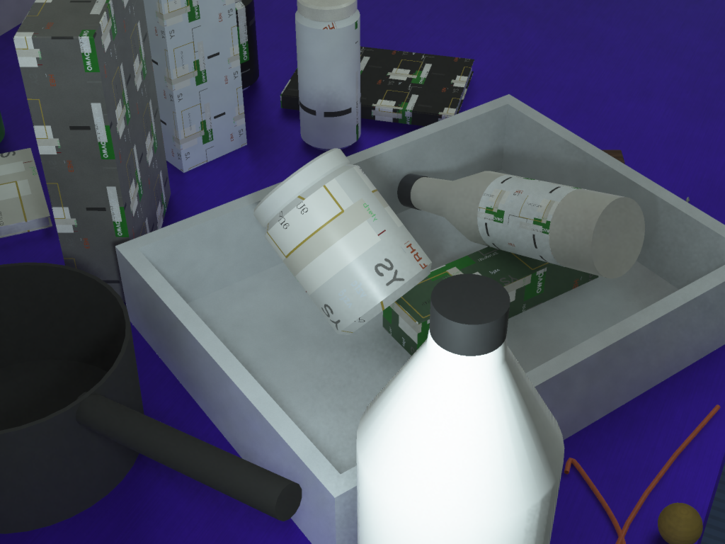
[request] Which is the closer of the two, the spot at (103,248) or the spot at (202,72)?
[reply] The spot at (103,248).
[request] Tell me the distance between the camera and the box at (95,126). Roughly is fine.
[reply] ~78 centimeters.
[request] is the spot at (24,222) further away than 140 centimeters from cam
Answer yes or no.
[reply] No.
